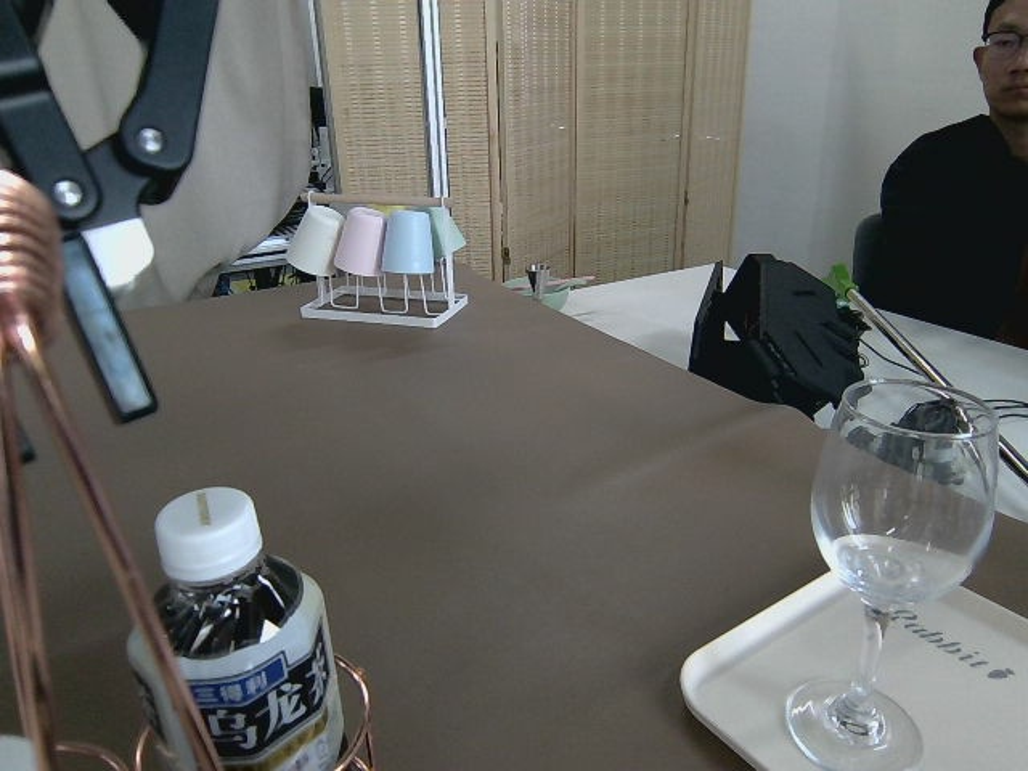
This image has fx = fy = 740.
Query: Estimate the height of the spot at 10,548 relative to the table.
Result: It's 10.8 inches up.
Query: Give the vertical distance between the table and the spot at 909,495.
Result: It's 6.5 inches up.
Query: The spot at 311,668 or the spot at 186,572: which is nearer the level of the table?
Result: The spot at 311,668 is lower.
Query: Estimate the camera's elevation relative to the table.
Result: The camera is at 13.5 inches.
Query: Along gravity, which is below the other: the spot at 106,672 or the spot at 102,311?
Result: The spot at 106,672 is lower.
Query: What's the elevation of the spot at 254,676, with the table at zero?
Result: Its height is 6.6 inches.
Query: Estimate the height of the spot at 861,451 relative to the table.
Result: It's 7.1 inches up.
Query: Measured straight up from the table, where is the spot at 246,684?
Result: Its height is 6.6 inches.
